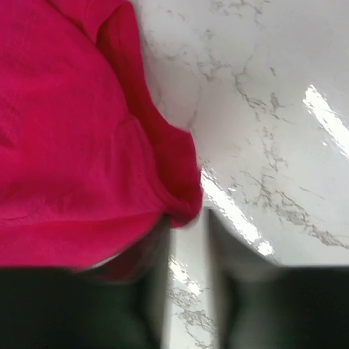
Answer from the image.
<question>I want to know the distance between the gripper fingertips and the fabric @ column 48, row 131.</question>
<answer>0.189 m.</answer>
